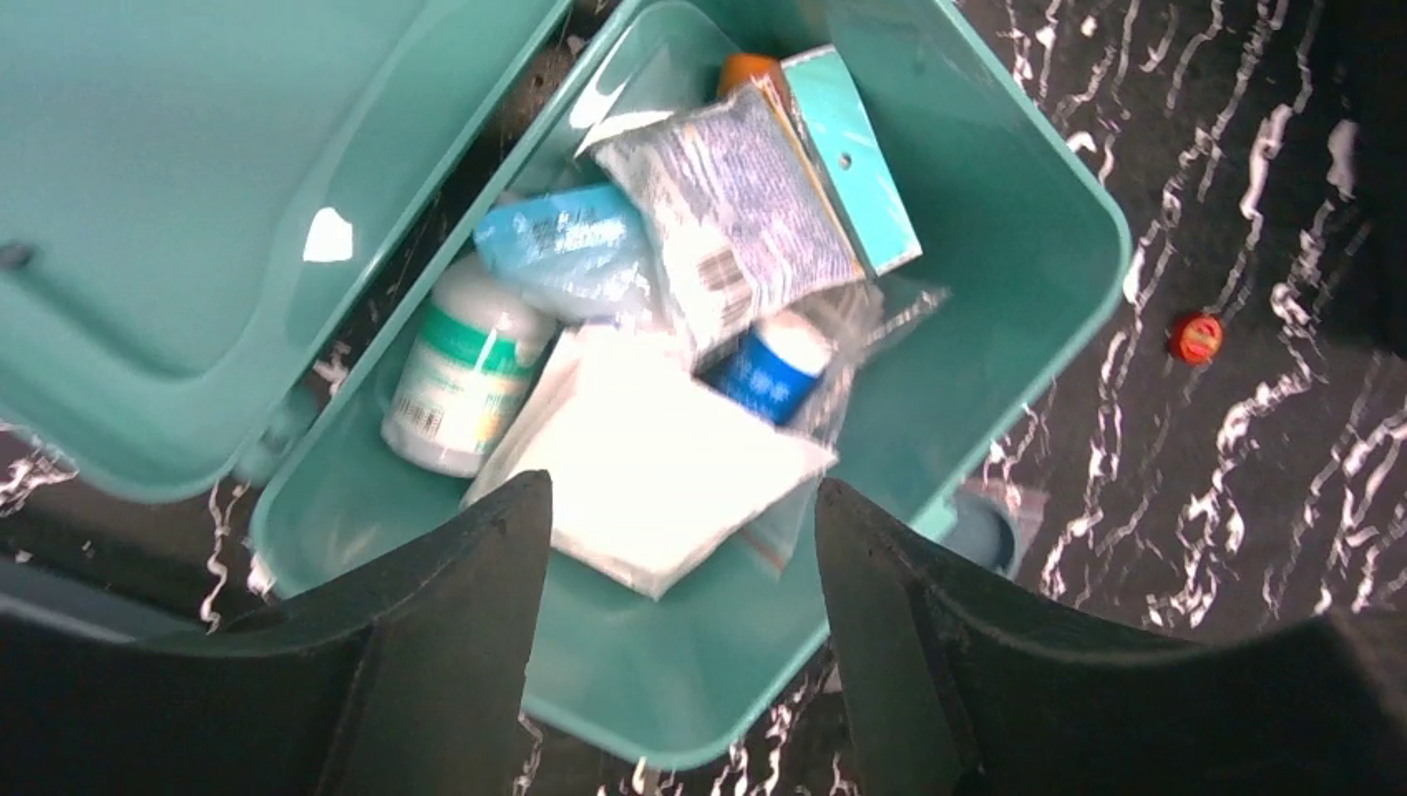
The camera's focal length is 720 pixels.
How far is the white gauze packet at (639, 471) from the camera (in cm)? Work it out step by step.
Real span ≈ 8.5 cm
Endpoints: (528, 404), (735, 529)
Span in pixels = √((735 - 528)² + (529 - 404)²) = 242 px
Depth = focal length · real span / span in pixels = 720 · 8.5 / 242 = 25.3 cm
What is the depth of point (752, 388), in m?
0.25
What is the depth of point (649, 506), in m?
0.25
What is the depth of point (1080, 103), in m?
0.32
